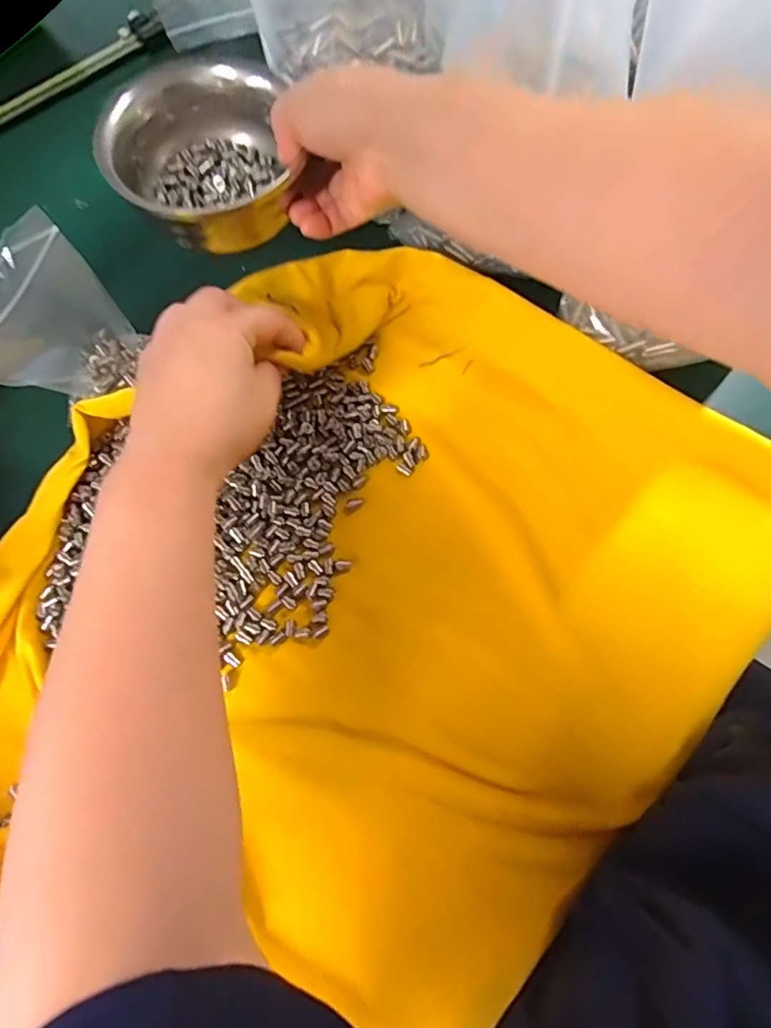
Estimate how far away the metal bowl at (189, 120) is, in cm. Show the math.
Opposite edges: (97, 165), (303, 165)
Actual span: about 12.5 cm
Span in pixels = 303 - 97 = 206 px
Focal length: about 540 px
Distance = focal length * actual span / span in pixels = 540 * 12.5 / 206 = 32.8 cm
